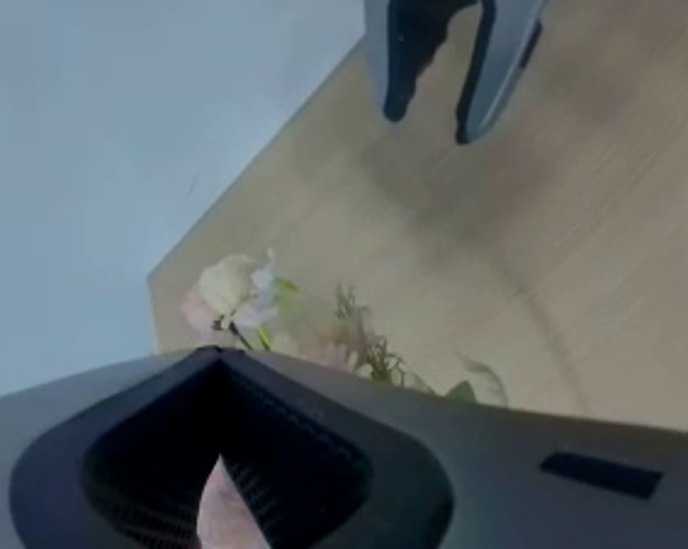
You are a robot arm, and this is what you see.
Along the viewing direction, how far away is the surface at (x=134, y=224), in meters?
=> 0.543 m
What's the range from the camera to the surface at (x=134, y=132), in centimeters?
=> 40.2 cm
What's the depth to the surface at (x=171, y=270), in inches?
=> 22.1 in
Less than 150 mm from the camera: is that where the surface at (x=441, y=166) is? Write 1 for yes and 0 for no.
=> 0
